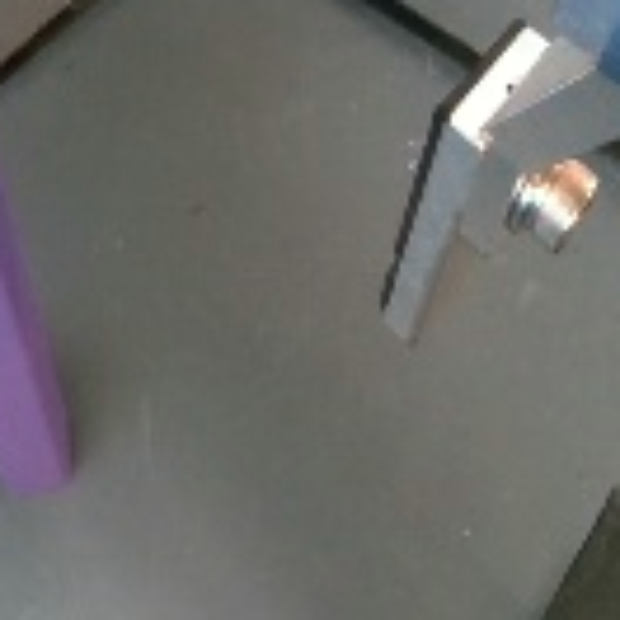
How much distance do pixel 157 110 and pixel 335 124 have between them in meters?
0.07

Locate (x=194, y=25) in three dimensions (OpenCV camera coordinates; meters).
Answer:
(-0.050, -0.094, 0.317)

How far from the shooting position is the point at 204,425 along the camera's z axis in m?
0.23

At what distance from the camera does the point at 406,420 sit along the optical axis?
0.785 ft

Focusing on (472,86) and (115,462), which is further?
(115,462)

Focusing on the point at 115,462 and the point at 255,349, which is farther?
the point at 255,349

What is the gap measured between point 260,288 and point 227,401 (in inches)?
1.39

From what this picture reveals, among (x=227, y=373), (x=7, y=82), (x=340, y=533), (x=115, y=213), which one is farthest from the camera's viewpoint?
(x=7, y=82)

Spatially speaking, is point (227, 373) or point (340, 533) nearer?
point (340, 533)

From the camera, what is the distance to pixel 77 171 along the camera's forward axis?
10.83 inches

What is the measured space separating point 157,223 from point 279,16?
0.10 m

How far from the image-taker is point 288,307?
255 mm

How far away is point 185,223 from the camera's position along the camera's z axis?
0.27 meters

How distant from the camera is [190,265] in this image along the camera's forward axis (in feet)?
0.85

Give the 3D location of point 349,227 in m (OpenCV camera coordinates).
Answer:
(0.014, -0.023, 0.272)

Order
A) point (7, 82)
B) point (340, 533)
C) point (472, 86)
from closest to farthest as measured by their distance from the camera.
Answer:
1. point (472, 86)
2. point (340, 533)
3. point (7, 82)

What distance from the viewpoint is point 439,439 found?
0.778ft

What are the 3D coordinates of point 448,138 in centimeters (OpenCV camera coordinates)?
(2.1, -2.0, 11.5)

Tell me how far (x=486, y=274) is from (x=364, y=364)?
52 millimetres

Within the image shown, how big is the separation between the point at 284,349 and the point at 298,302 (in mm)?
15

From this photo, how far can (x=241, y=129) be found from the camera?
0.29 meters

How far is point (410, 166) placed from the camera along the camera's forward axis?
287 millimetres

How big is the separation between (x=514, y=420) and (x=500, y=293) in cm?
3.7
